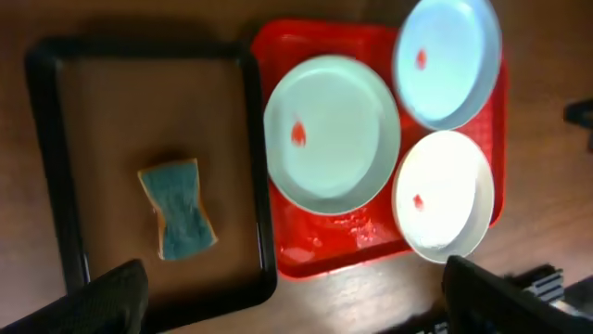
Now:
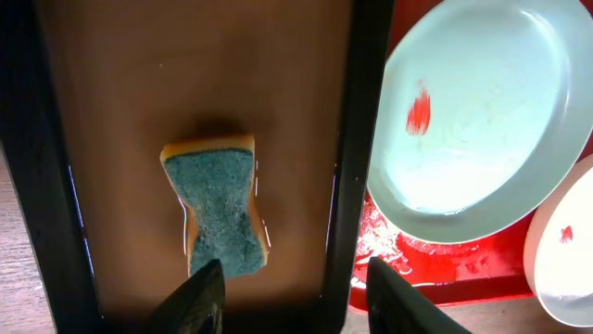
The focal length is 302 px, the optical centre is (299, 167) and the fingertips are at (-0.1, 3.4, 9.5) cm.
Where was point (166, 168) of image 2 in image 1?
[142, 180]
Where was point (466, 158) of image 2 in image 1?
[336, 156]
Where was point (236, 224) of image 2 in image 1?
[191, 213]
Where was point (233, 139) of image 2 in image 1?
[183, 161]
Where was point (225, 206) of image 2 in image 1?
[182, 202]
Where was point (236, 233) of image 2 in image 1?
[192, 220]
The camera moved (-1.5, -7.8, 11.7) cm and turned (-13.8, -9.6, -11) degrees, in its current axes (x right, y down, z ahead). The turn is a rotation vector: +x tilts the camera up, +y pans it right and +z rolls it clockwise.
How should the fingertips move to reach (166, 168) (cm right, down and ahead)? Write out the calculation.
Match in image 1: (142, 180)
Lens distortion: small
Corrected for the turn = (142, 180) rotated by (13.8, 9.6, 11) degrees = (205, 84)
Disparity in y = 84 - 168 = -84 px
Pixels from centre = 84 - 167 = -83 px
Depth = (focal length * move down - pixels from centre * move ahead) / disparity = (302 * (-7.8) - (-83) * 11.7) / (-84) = (-2355.6 - (-971.1)) / (-84) = -1384.5 / (-84) = 16.5 cm
Right of the camera = (x - centre x) * depth / focal length = (166 - 299) * 16.5 / 302 = -7.3 cm
Down from the camera = (y - centre y) * depth / focal length = (168 - 167) * 16.5 / 302 = 0.1 cm
Offset = (right, down, depth) - fingertips = (-7.3, 0.1, 16.5) - (-0.1, 3.4, 9.5) = (-7.2, -3.3, 7.0) cm
Between the fingers? no
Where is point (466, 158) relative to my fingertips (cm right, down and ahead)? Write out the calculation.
Match in image 1: (336, 156)
Lens distortion: small
Corrected for the turn = (336, 156) rotated by (13.8, 9.6, 11) degrees = (400, 93)
Disparity in x = 400 - 466 = -66 px
Pixels from centre = 400 - 299 = 101 px
Depth = (focal length * move right - pixels from centre * move ahead) / disparity = (302 * (-1.5) - 101 * 11.7) / (-66) = (-453 - 1181.7) / (-66) = -1634.7 / (-66) = 24.8 cm
Right of the camera: about 13.9 cm
Down from the camera: about -0.8 cm
Offset = (right, down, depth) - fingertips = (13.9, -0.8, 24.8) - (-0.1, 3.4, 9.5) = (14.0, -4.2, 15.3) cm
Between the fingers? no
